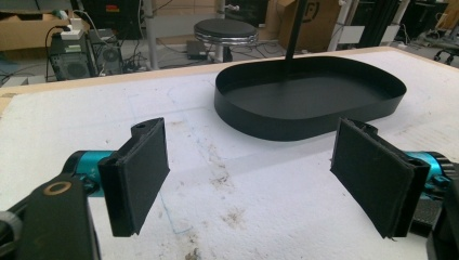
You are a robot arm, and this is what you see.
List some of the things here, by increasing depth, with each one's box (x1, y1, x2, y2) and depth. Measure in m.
- black oval tray: [214, 56, 406, 141]; 0.343 m
- black round stool: [194, 18, 258, 62]; 1.059 m
- black computer tower: [49, 34, 95, 81]; 1.172 m
- white power adapter: [61, 18, 84, 40]; 1.365 m
- black computer tower: [89, 29, 122, 76]; 1.372 m
- cardboard box: [0, 11, 69, 51]; 1.587 m
- black computer tower: [70, 0, 143, 39]; 2.250 m
- cardboard box: [278, 0, 341, 52]; 2.377 m
- black computer tower: [397, 1, 448, 38]; 3.174 m

